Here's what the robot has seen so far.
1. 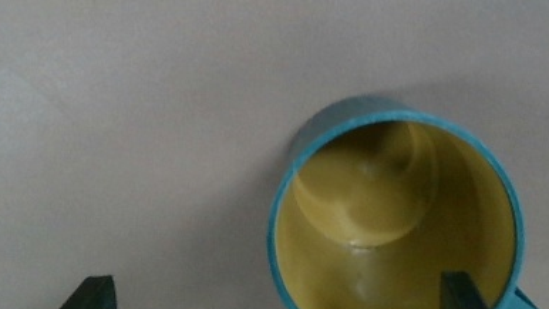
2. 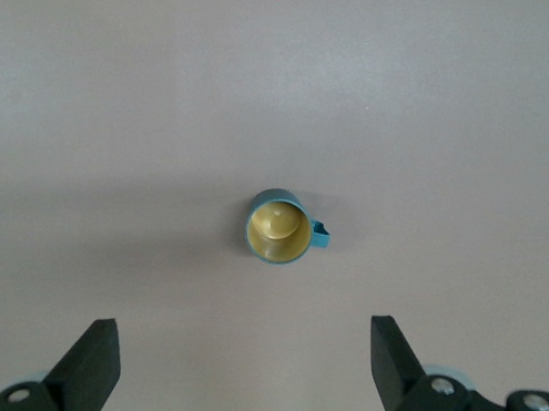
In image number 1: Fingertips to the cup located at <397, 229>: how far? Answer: 111 millimetres
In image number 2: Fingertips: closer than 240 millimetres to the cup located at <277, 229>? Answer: no
